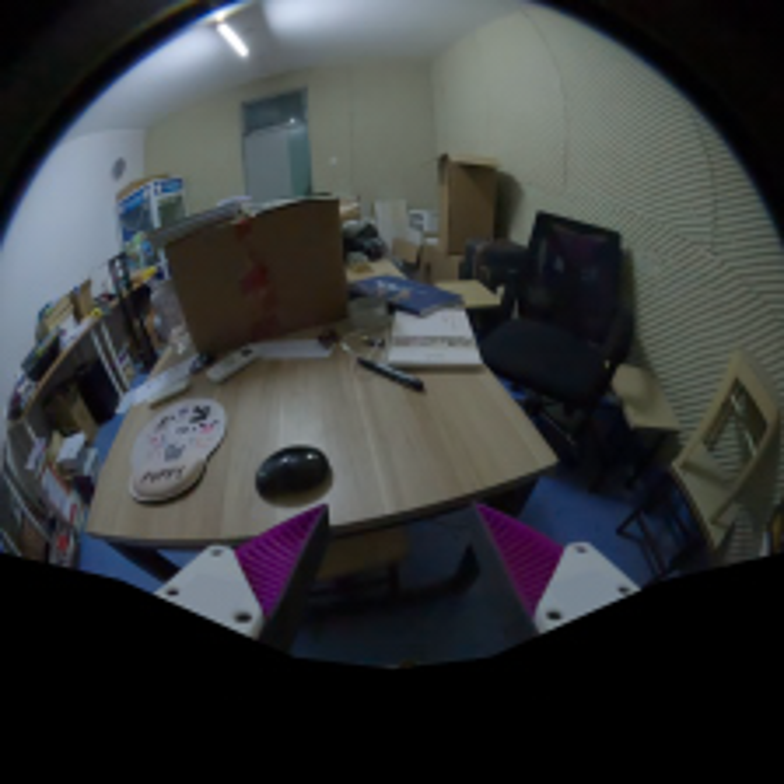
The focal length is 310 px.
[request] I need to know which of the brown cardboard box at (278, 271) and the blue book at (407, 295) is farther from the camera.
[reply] the blue book
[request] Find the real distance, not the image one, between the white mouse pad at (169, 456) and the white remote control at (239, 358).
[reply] 28.3 cm
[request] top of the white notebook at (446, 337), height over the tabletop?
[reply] 1.7 cm
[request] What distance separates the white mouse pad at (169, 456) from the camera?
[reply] 41.0 cm
